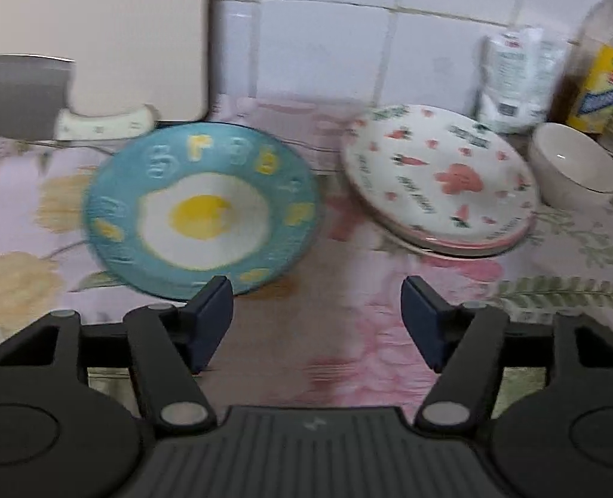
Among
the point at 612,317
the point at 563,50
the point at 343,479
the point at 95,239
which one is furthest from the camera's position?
the point at 563,50

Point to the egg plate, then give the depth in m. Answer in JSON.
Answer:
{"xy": [203, 210], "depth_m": 0.385}

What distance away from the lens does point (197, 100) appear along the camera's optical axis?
0.438 meters

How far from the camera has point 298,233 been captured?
1.187 feet

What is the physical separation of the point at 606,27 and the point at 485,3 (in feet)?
0.545

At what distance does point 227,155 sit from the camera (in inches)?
16.60

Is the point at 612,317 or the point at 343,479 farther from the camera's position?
the point at 612,317

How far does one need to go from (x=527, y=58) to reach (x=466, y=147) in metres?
0.144

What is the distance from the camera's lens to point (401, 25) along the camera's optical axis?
448 mm

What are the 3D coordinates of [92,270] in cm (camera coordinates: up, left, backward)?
(-2.2, 17.5, -33.8)

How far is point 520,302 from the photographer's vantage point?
1.190ft

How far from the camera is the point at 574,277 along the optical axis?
0.386 meters

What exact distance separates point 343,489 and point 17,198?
433mm

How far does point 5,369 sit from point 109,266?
26.0cm

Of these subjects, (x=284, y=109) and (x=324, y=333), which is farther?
(x=284, y=109)

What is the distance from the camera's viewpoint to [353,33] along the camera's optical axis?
452 mm

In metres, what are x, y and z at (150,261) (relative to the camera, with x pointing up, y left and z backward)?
(-0.012, 0.126, -0.345)

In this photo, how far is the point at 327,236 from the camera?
39.0cm
